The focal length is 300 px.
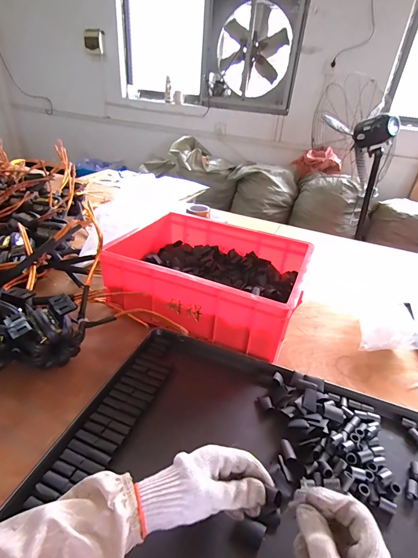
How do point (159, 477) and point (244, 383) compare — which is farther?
point (244, 383)

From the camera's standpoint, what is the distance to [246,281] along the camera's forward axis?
0.70 metres

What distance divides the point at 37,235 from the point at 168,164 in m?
2.15

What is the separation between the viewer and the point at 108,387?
1.635ft

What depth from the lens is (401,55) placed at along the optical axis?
1998mm

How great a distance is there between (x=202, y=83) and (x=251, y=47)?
45.7 centimetres

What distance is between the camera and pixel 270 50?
2283 mm

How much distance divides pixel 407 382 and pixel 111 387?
0.54 meters

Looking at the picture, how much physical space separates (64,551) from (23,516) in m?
0.07

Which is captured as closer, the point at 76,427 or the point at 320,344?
the point at 76,427

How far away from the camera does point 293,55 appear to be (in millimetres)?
2196

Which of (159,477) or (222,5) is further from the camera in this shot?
(222,5)

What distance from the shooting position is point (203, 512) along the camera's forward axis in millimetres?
313

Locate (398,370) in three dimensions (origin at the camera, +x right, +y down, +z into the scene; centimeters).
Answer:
(36.9, 17.9, 59.5)

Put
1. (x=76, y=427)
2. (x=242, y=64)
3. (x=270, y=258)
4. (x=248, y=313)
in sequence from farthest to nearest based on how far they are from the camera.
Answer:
(x=242, y=64), (x=270, y=258), (x=248, y=313), (x=76, y=427)

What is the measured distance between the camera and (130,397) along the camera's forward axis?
49.0cm

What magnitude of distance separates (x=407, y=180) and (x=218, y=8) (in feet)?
6.03

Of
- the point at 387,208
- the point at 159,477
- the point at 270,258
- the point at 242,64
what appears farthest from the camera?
the point at 242,64

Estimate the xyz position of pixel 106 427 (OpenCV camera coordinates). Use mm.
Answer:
(-150, 217, 445)

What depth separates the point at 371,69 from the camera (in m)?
2.04

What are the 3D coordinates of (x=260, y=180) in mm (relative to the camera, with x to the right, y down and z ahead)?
(403, -779, 2404)

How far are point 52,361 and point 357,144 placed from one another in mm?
1805

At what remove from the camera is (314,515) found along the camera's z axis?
28.1cm
